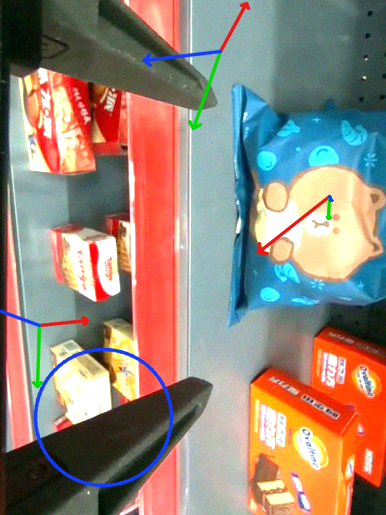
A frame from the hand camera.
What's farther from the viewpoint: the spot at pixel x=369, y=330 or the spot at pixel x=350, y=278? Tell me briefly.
The farther one is the spot at pixel x=369, y=330.

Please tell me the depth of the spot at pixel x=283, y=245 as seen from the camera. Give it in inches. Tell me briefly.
Close to 11.8 inches.

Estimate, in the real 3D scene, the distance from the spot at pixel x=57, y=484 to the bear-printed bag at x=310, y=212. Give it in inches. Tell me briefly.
Around 9.9 inches, point to point.

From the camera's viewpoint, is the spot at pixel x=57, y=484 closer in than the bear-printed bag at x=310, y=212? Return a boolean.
True

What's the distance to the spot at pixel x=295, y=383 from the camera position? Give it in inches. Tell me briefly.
Its depth is about 15.8 inches.

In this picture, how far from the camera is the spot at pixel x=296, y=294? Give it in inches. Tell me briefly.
Close to 12.6 inches.

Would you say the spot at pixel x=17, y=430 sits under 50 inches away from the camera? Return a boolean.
True

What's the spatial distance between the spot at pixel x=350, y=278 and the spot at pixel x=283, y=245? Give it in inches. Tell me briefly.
Roughly 2.4 inches.

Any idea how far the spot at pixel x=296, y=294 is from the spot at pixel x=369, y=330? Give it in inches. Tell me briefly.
~10.3 inches

